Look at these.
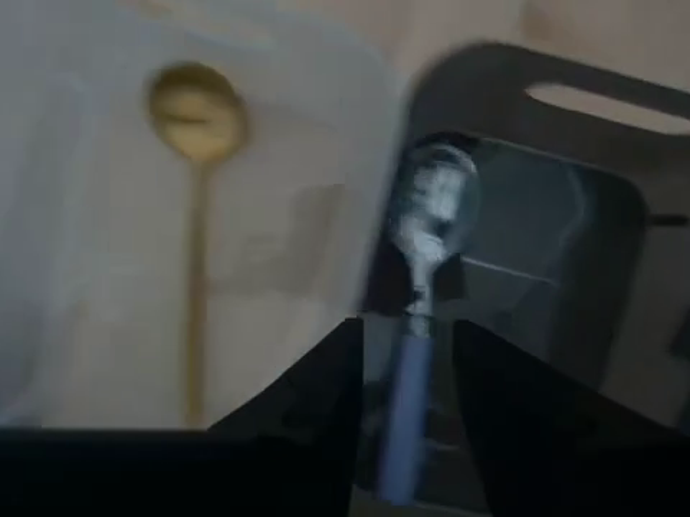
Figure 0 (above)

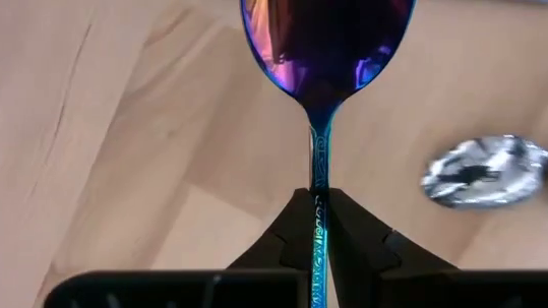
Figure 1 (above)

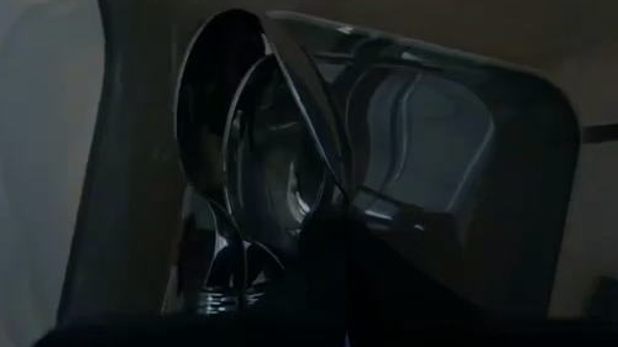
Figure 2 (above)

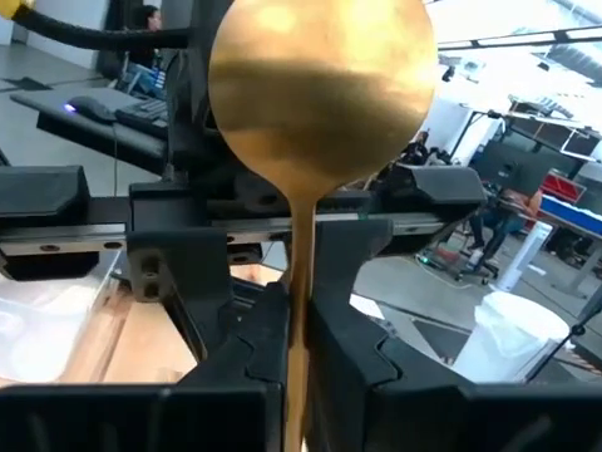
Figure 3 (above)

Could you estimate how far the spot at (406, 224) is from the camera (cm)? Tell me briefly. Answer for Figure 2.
Somewhere near 14.0 cm.
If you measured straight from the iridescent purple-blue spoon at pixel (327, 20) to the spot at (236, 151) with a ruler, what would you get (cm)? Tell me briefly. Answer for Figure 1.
Roughly 9.4 cm in a straight line.
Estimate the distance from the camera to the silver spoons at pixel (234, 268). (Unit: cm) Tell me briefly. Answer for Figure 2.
Around 12.7 cm.
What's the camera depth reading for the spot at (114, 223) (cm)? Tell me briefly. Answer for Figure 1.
18.0 cm.
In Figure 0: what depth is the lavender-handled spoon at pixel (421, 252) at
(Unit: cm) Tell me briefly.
Close to 20.3 cm.
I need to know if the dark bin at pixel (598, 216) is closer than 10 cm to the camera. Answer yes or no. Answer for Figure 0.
No.
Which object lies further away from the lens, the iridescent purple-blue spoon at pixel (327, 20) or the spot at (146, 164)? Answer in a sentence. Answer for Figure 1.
It would be the spot at (146, 164).
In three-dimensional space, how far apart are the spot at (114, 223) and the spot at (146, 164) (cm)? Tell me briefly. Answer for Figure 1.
Around 3.8 cm, point to point.
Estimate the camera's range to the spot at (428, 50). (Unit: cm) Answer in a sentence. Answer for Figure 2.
I'd estimate 13.9 cm.
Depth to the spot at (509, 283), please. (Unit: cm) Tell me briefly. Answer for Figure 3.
Roughly 454.3 cm from the viewpoint.
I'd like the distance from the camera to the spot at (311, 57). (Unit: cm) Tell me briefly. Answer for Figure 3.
Roughly 8.7 cm.
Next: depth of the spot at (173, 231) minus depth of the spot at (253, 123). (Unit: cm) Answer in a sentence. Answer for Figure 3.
It's 3.2 cm deeper.
